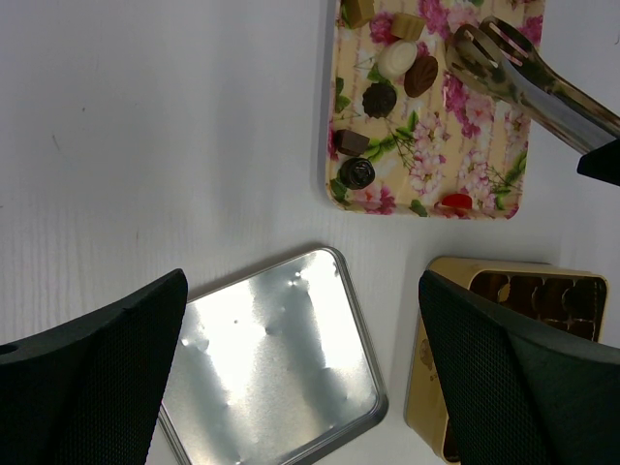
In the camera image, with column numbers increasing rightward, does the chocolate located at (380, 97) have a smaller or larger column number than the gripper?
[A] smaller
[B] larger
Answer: B
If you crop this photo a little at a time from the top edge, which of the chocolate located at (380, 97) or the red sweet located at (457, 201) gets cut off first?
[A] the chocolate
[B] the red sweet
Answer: A
